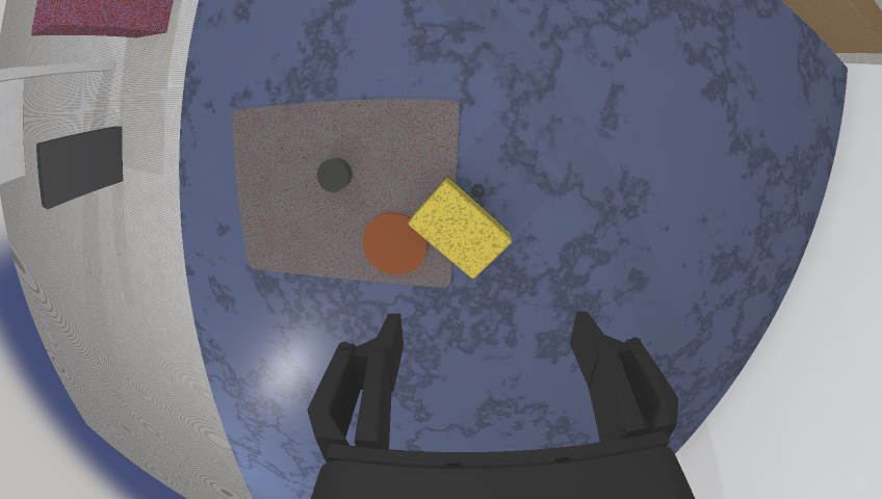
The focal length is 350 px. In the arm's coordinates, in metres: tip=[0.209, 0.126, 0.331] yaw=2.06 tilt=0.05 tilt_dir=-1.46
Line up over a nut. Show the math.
Nut: at (481, 194)
Going straight down, the gripper lands at: (481, 197)
Error right in the image ≈ -0.002 m
Error up in the image ≈ 0.005 m
Image right, in the arm's axes = (cos(yaw), sin(yaw)) = (cos(2.06), sin(2.06)) = (-0.470, 0.883)
Image up, in the arm's axes = (-sin(yaw), cos(yaw)) = (-0.883, -0.470)
Move = error right * image right + error up * image up = -0.002 * (-0.470, 0.883) + 0.005 * (-0.883, -0.470) = (-0.003, -0.004) m
New position = tip + move = (0.209, 0.126) + (-0.003, -0.004) = (0.206, 0.122) m
Distance to move = sqrt((-0.003)^2 + (-0.004)^2) = 0.005 m
Lined up before moving (within 0.02 m)? 0.005 < 0.02, so yes
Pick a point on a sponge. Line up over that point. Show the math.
Sponge: at (461, 228)
Going straight down, the gripper lands at: (481, 197)
Error right in the image ≈ -0.025 m
Error up in the image ≈ -0.028 m
Image right, in the arm's axes = (cos(yaw), sin(yaw)) = (cos(2.06), sin(2.06)) = (-0.470, 0.883)
Image up, in the arm's axes = (-sin(yaw), cos(yaw)) = (-0.883, -0.470)
Move = error right * image right + error up * image up = -0.025 * (-0.470, 0.883) + (-0.028) * (-0.883, -0.470) = (0.036, -0.009) m
New position = tip + move = (0.209, 0.126) + (0.036, -0.009) = (0.245, 0.117) m
Distance to move = sqrt(0.036^2 + (-0.009)^2) = 0.037 m
Lined up before moving (within 0.02 m)? 0.037 >= 0.02, so no
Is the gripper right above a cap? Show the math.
Cap: at (334, 175)
Going straight down, the gripper lands at: (481, 197)
Error right in the image ≈ -0.190 m
Error up in the image ≈ 0.037 m
Image right, in the arm's axes = (cos(yaw), sin(yaw)) = (cos(2.06), sin(2.06)) = (-0.470, 0.883)
Image up, in the arm's axes = (-sin(yaw), cos(yaw)) = (-0.883, -0.470)
Move = error right * image right + error up * image up = -0.190 * (-0.470, 0.883) + 0.037 * (-0.883, -0.470) = (0.057, -0.185) m
New position = tip + move = (0.209, 0.126) + (0.057, -0.185) = (0.266, -0.059) m
Distance to move = sqrt(0.057^2 + (-0.185)^2) = 0.194 m
Lined up (within 0.02 m)? 0.194 >= 0.02, so no
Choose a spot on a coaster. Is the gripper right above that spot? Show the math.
Coaster: at (393, 244)
Going straight down, the gripper lands at: (481, 197)
Error right in the image ≈ -0.119 m
Error up in the image ≈ -0.066 m
Image right, in the arm's axes = (cos(yaw), sin(yaw)) = (cos(2.06), sin(2.06)) = (-0.470, 0.883)
Image up, in the arm's axes = (-sin(yaw), cos(yaw)) = (-0.883, -0.470)
Move = error right * image right + error up * image up = -0.119 * (-0.470, 0.883) + (-0.066) * (-0.883, -0.470) = (0.114, -0.074) m
New position = tip + move = (0.209, 0.126) + (0.114, -0.074) = (0.323, 0.052) m
Distance to move = sqrt(0.114^2 + (-0.074)^2) = 0.136 m
Lined up (within 0.02 m)? 0.136 >= 0.02, so no
